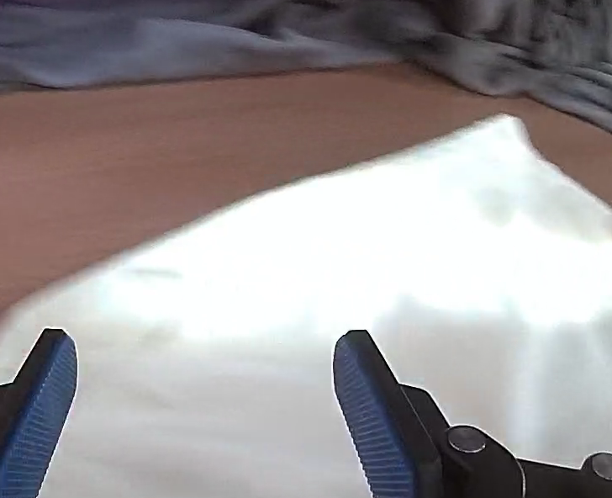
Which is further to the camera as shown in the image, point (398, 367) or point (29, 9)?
point (29, 9)

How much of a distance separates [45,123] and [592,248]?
15.07 inches

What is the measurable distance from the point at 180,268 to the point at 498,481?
205mm

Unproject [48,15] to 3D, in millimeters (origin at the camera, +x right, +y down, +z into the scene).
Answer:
(-188, -175, 324)

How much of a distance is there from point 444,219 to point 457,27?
208 millimetres

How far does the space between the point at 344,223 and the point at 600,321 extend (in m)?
0.16

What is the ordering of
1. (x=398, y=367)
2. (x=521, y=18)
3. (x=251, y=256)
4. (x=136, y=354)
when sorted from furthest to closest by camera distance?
(x=521, y=18) > (x=251, y=256) > (x=398, y=367) > (x=136, y=354)

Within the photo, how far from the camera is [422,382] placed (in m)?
0.22

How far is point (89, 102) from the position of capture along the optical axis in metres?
0.34

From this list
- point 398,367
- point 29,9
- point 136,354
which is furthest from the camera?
point 29,9

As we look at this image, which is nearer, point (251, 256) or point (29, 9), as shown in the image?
point (251, 256)

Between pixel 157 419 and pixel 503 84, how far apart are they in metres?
0.40

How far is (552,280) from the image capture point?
285 mm

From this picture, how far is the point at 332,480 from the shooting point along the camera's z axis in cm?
17.1

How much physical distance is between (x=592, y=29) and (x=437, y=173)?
0.821ft

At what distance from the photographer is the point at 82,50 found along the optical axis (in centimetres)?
34.3

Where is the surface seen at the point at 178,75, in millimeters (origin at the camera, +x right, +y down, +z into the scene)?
(-93, -131, 365)

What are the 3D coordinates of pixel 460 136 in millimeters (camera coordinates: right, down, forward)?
(109, -75, 343)

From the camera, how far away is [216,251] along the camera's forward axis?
0.26 metres

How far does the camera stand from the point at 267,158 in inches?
12.77

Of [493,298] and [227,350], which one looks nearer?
[227,350]

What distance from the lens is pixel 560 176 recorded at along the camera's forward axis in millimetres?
354

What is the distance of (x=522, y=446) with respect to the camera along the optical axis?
20.0 centimetres
